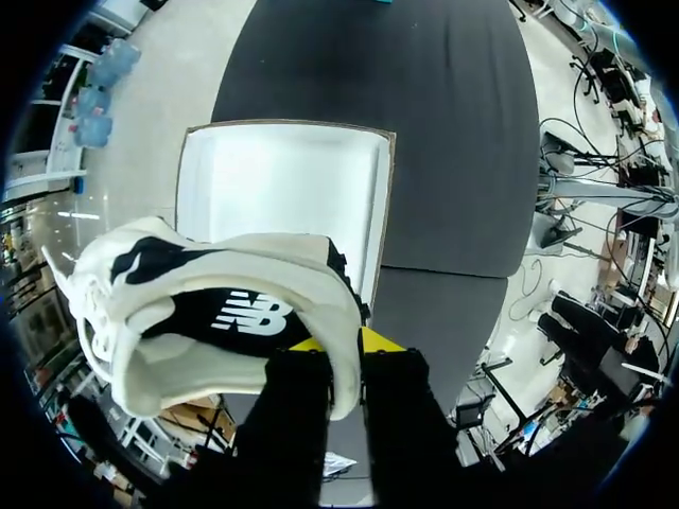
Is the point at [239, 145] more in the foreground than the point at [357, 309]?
No
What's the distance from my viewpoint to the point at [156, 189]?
103.2 centimetres
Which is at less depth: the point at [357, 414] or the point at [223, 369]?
The point at [223, 369]
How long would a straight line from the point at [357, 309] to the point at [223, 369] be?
8.8 centimetres
